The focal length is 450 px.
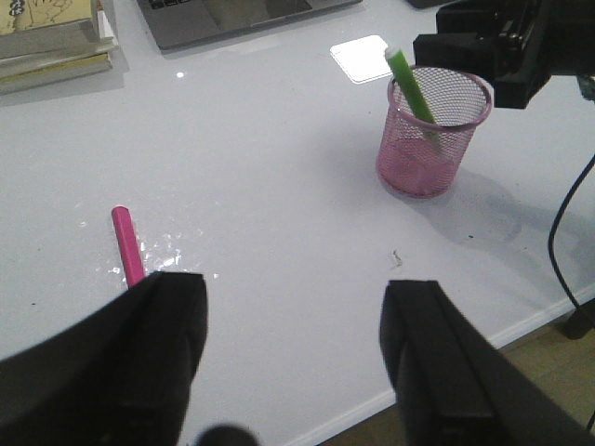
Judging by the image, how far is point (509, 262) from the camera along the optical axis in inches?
16.15

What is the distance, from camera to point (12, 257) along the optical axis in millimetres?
413

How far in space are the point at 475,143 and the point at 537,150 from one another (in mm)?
65

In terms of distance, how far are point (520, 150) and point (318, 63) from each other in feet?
0.860

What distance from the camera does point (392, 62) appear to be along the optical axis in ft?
1.241

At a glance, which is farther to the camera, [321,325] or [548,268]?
[548,268]

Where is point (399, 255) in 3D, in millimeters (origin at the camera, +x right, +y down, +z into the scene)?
(92, 48, 415)

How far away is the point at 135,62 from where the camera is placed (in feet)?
1.922

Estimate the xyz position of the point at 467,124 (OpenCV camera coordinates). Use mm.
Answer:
(137, -63, 372)

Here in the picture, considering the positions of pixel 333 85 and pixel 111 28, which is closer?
pixel 333 85

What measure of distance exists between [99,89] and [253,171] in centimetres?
23.3

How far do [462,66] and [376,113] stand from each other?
19.0 cm

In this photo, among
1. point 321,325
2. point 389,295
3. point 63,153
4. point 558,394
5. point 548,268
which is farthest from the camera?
point 558,394

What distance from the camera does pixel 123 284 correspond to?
39.7 cm

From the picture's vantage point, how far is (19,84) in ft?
1.798

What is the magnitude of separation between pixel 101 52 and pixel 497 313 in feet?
1.724

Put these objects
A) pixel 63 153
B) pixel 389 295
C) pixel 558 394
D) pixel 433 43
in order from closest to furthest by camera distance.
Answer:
pixel 389 295
pixel 433 43
pixel 63 153
pixel 558 394

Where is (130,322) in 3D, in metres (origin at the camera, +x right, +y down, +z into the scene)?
(-0.033, 0.024, 0.090)

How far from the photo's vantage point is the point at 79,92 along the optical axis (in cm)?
55.1

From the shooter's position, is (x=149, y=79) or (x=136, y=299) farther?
(x=149, y=79)

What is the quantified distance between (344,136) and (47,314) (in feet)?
1.089

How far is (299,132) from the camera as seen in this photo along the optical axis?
51.0 cm

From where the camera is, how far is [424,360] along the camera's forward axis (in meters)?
0.083
